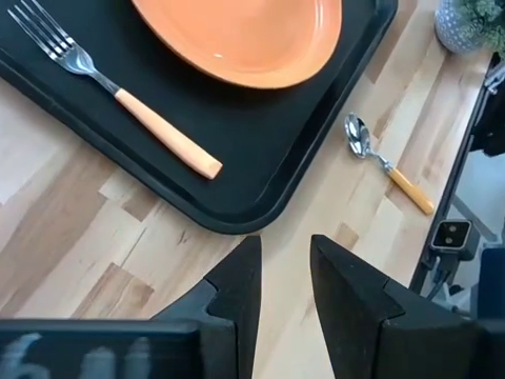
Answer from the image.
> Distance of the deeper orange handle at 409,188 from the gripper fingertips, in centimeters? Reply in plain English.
Right now, the deeper orange handle at 409,188 is 39.2 centimeters from the gripper tips.
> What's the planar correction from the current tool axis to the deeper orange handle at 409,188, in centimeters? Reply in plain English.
To center the deeper orange handle at 409,188 on the tool axis, the gripper moves 18.9 centimeters right and 9.4 centimeters down.
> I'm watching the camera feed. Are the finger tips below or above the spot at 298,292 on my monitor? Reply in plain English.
In the photo, the finger tips are above the spot at 298,292.
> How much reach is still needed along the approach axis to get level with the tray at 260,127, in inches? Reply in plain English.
The remaining forward travel before the fingers are even with the tray at 260,127 is 10.5 inches.
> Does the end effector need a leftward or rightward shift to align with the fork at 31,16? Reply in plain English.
With the gripper as reference, the fork at 31,16 sits to the left.
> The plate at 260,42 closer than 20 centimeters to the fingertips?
No
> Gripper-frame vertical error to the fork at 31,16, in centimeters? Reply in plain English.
The up/down offset of the fork at 31,16 from the tool axis, in the tool frame, is 9.7 centimeters up.
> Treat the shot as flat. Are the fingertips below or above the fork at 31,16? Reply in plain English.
In the shot, the fingertips are below the fork at 31,16.
